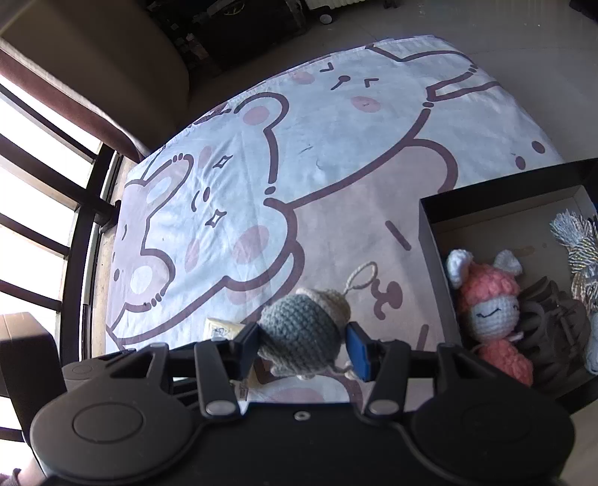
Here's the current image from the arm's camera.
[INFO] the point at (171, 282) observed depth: 341 mm
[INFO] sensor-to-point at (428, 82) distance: 296 mm
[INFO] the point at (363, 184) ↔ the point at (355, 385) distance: 196 mm
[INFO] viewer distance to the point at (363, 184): 278 mm
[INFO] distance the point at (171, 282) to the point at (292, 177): 208 mm
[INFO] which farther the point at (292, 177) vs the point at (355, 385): the point at (292, 177)
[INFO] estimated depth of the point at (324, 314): 129 mm
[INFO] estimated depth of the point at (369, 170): 282 mm
